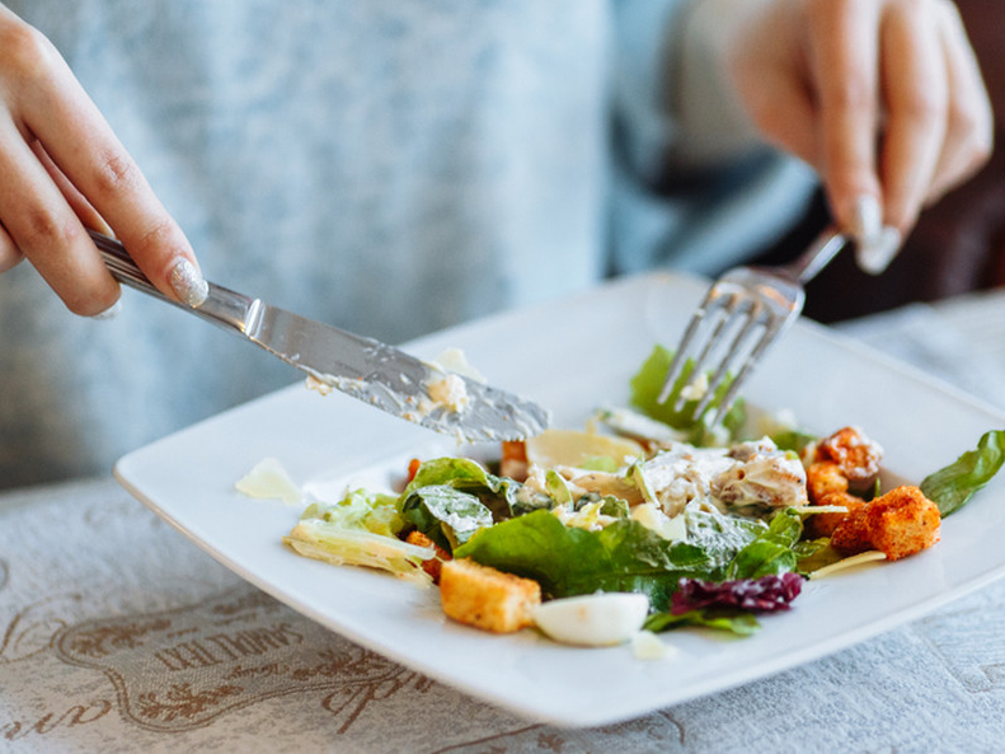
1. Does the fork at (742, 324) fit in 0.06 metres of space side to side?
yes
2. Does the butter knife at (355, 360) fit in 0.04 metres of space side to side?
yes
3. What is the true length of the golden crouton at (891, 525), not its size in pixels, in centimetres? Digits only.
2.9
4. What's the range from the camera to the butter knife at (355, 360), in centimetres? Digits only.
46.7
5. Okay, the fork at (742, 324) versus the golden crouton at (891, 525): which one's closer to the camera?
golden crouton
